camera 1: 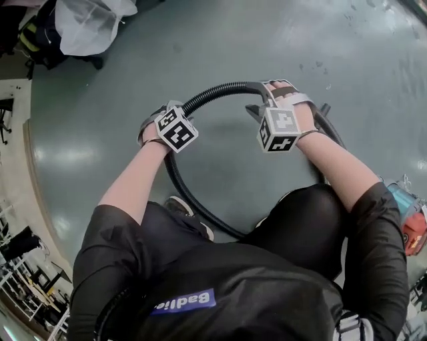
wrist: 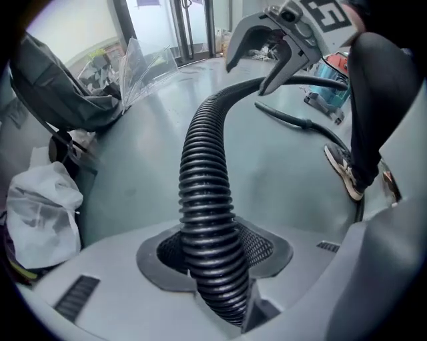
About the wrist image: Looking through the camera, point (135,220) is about 250 mm away.
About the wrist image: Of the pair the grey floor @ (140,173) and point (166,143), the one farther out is point (166,143).
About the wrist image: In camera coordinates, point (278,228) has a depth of 210 mm.
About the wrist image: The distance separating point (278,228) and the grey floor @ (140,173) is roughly 468 mm.
